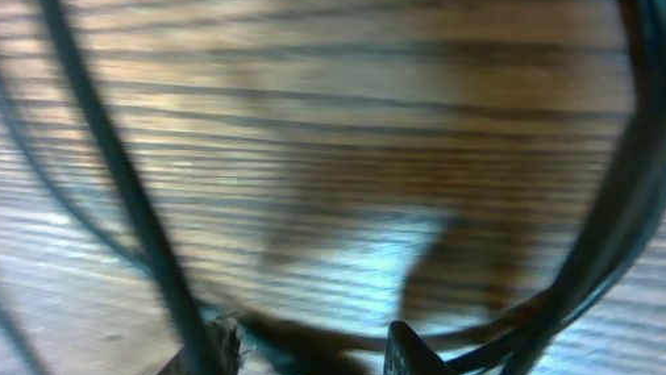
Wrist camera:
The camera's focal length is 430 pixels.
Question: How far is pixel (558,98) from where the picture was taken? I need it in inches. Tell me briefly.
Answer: From the lens, pixel (558,98) is about 2.9 inches away.

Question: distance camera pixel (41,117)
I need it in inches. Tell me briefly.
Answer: The camera sees pixel (41,117) at a depth of 4.4 inches.

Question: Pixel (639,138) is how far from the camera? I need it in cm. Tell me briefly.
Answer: Looking through the camera, pixel (639,138) is about 7.3 centimeters away.

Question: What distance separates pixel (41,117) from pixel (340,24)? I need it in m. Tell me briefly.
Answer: The actual distance between pixel (41,117) and pixel (340,24) is close to 0.087 meters.

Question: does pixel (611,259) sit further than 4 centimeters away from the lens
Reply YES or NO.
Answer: YES.

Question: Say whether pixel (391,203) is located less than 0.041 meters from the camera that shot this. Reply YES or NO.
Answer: NO.

